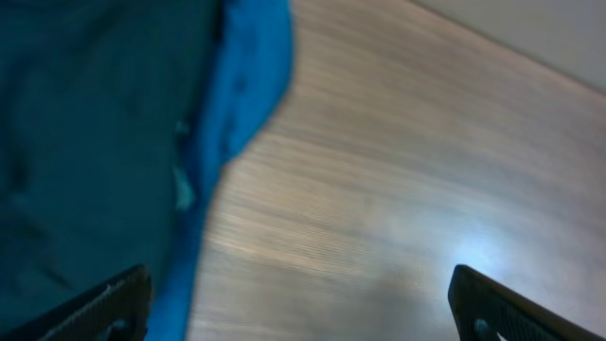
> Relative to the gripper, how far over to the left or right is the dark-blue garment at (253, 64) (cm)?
It's 5.3 cm left.
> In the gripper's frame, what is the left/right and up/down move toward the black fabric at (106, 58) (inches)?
Shift 6.4 in left and 1.8 in up.
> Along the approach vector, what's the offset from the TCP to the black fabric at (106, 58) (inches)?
Around 7.8 in to go.
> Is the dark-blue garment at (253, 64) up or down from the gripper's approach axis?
You'd move up.
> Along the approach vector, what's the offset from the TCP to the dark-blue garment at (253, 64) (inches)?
10.6 in ahead.
